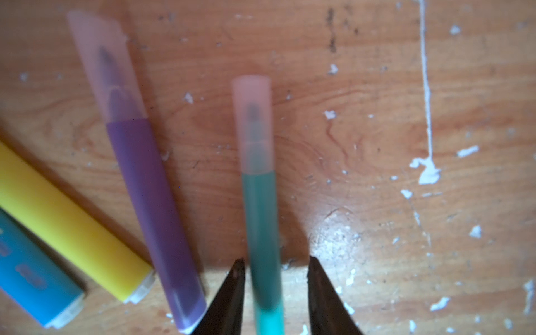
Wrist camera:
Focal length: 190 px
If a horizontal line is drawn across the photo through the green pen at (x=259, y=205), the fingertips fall below it.
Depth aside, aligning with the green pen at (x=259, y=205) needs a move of 0.5 cm to the left and 3.4 cm up.
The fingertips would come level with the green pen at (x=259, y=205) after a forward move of 0.5 cm.
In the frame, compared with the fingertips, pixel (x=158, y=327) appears lower.
